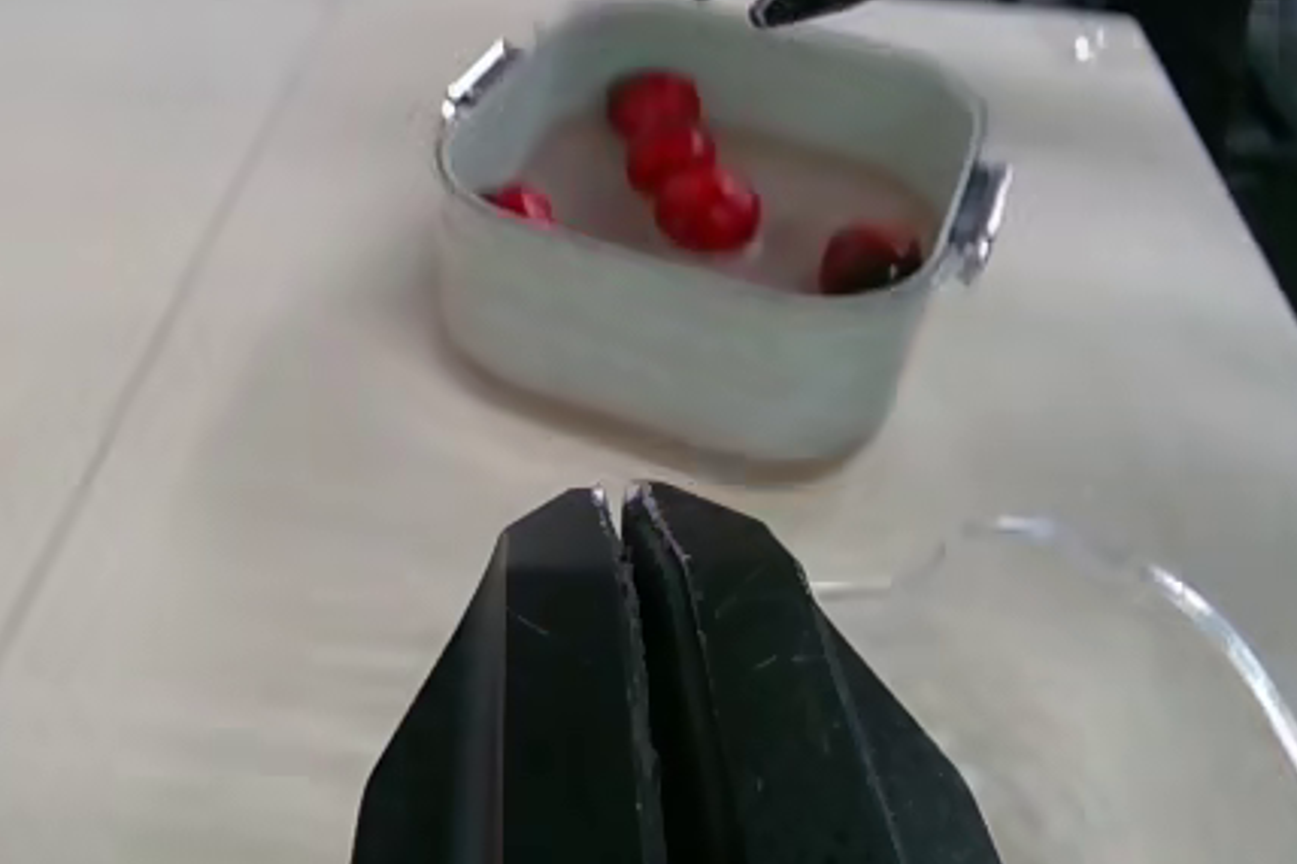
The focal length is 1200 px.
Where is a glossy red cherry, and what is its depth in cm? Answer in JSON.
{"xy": [668, 150], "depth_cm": 38.5}
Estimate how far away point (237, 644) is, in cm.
30.7
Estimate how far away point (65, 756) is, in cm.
28.2
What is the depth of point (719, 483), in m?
0.35
